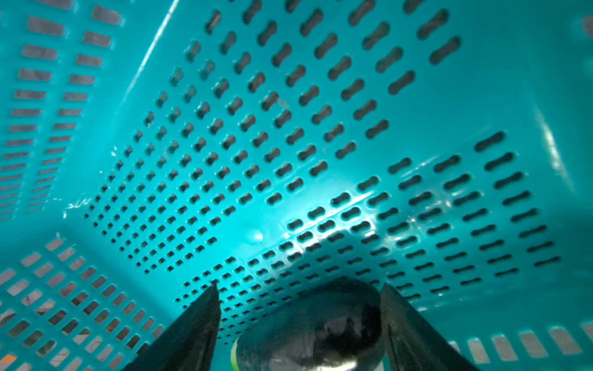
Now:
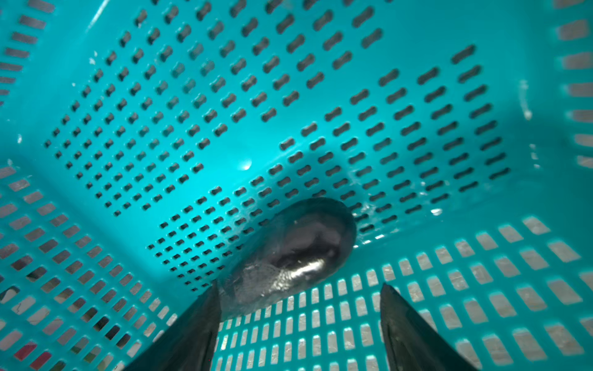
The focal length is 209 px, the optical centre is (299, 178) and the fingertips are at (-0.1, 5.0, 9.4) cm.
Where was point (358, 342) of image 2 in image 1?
out of view
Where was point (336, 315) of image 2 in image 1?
out of view
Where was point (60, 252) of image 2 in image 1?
[100, 312]
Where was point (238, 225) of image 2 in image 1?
[254, 290]
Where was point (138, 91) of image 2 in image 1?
[153, 177]
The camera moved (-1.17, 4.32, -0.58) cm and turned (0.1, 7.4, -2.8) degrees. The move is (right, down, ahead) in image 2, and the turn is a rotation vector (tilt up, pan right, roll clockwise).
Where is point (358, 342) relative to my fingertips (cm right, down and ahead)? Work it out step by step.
Match in image 1: out of view, so can't triangulate
Estimated depth ≈ 12.7 cm
Right of the camera ≈ 3.6 cm
Down from the camera ≈ 9.4 cm
Offset = (right, down, depth) - fingertips = (3.6, 9.4, 12.7) - (-0.1, 5.0, 9.4) = (3.7, 4.4, 3.3) cm
Between the fingers? no
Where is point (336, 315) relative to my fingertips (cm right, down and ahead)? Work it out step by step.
Match in image 1: out of view, so can't triangulate
Estimated depth ≈ 14.4 cm
Right of the camera ≈ 2.6 cm
Down from the camera ≈ 8.8 cm
Offset = (right, down, depth) - fingertips = (2.6, 8.8, 14.4) - (-0.1, 5.0, 9.4) = (2.7, 3.8, 5.0) cm
Between the fingers? no
